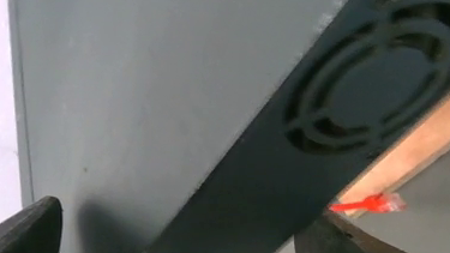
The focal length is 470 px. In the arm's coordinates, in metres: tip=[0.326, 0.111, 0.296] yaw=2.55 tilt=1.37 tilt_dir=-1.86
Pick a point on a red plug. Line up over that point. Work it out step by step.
Red plug: pixel (385, 202)
Going straight down, the gripper lands at: (177, 204)
Error right in the picture ~ -0.078 m (as if seen from straight overhead; perspective puts the point's pixel right of the landing spot)
Error up in the picture ~ 0.044 m
Picture right, in the arm's axes = (cos(yaw), sin(yaw)) = (cos(2.55), sin(2.55)) = (-0.830, 0.558)
Picture up, in the arm's axes = (-sin(yaw), cos(yaw)) = (-0.558, -0.830)
Move = error right * picture right + error up * picture up = -0.078 * (-0.830, 0.558) + 0.044 * (-0.558, -0.830) = (0.040, -0.080) m
Goal = tip + move = (0.326, 0.111) + (0.040, -0.080) = (0.366, 0.031) m
Distance to move = sqrt(0.040**2 + (-0.080)**2) = 0.089 m
Lined up before moving (within 0.02 m)? 0.089 >= 0.02, so no
